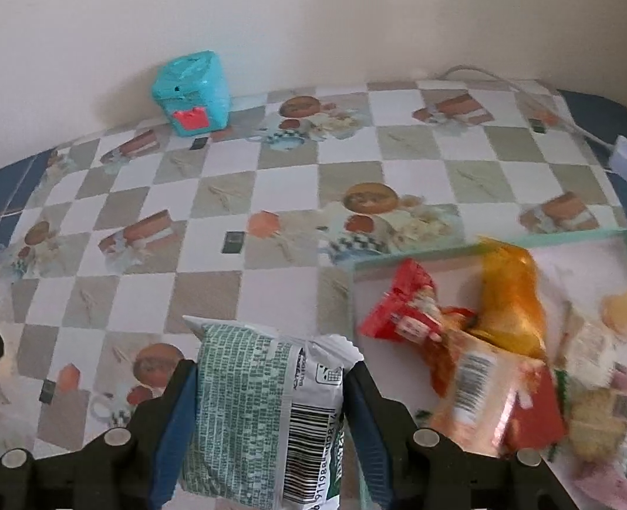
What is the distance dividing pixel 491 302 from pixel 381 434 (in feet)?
0.621

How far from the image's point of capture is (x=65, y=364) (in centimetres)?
28.2

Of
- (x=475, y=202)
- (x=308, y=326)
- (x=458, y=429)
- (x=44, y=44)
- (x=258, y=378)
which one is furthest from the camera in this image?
(x=44, y=44)

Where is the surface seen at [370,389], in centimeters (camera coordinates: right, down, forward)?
(1.7, 3.7, 9.5)

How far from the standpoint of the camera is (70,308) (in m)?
0.318

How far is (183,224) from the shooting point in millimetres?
356

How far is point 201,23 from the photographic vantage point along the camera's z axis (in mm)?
374

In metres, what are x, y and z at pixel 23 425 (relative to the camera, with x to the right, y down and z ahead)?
(-0.290, 0.172, 0.248)

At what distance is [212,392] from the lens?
0.106m

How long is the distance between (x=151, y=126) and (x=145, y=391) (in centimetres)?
38.1

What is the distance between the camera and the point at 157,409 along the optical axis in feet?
0.263

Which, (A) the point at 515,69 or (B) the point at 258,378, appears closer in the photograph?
(B) the point at 258,378

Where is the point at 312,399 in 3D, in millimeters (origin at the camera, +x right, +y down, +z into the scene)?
(0, 42, 100)

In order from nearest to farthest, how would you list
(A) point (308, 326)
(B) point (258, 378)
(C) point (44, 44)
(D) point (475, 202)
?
(B) point (258, 378) → (A) point (308, 326) → (D) point (475, 202) → (C) point (44, 44)

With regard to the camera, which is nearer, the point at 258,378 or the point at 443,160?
the point at 258,378

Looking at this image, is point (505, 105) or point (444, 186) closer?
point (444, 186)

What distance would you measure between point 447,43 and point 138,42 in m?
0.409

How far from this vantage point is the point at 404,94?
0.419m

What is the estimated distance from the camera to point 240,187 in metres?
0.372

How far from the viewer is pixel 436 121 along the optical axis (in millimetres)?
394

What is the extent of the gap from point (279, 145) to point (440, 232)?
0.672 ft

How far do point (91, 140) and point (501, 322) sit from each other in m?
0.594

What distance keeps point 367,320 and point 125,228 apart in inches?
11.34
